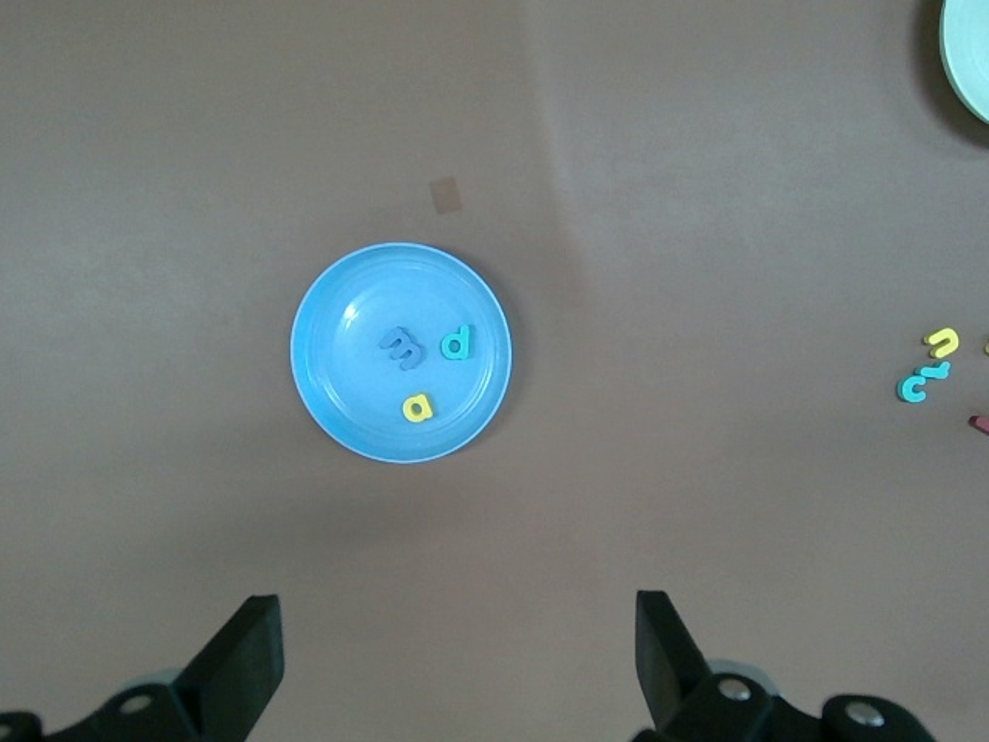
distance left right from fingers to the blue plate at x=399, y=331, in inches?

3.2 inches to the left.

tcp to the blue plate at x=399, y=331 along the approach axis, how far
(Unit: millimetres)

392 millimetres.

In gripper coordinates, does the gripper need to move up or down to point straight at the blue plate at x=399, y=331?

Up.

